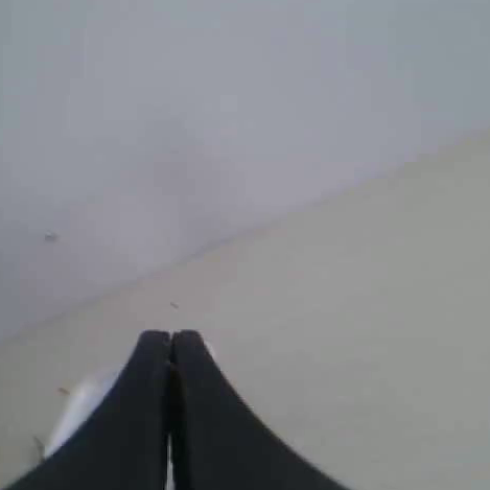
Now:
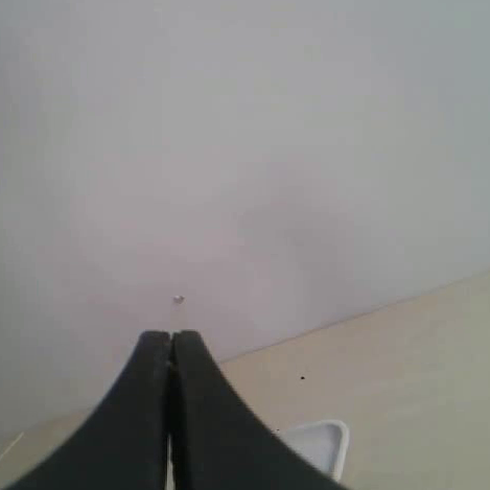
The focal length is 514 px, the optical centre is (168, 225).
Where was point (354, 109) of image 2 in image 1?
[226, 42]
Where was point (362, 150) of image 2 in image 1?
[234, 86]
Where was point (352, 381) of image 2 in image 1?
[224, 308]
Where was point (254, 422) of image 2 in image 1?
on the gripper
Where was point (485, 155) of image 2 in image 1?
[343, 91]
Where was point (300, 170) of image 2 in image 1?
[176, 106]
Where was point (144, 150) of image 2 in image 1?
[12, 82]
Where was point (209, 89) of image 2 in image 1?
[79, 15]
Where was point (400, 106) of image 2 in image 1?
[269, 41]
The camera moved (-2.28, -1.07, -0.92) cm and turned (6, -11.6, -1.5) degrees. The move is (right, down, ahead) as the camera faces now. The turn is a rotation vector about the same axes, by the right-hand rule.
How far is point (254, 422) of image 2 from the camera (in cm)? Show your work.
Same point in image 1: it moves with the camera, so can't triangulate
Estimated depth ≈ 8.0 cm
